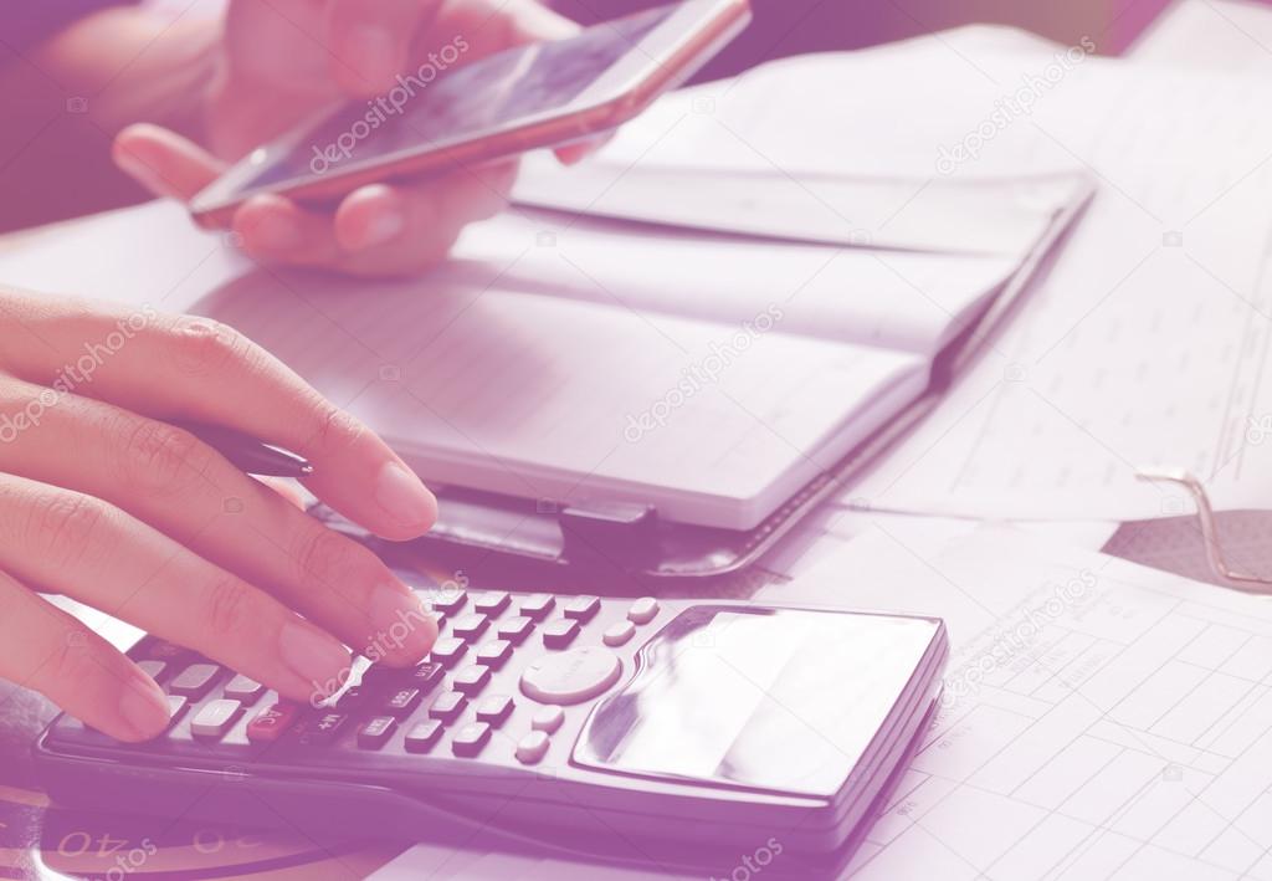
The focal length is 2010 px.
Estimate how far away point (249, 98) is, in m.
0.672
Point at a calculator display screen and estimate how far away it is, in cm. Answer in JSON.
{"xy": [757, 697], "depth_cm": 33.5}
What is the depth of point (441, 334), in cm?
49.7
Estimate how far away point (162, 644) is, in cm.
37.8
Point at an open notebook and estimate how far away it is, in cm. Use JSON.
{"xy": [625, 359], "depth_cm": 47.0}
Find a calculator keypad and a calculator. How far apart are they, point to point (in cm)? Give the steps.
Calculator keypad: at (431, 696), depth ≈ 35.0 cm
Calculator: at (544, 728), depth ≈ 33.7 cm
Offset in the image plane ≈ 2.1 cm
Depth offset = 35.0 − 33.7 = 1.3 cm
Distance = √(offset in the image plane² + depth offset²) = √(2.1² + 1.3²) = 2.5 cm
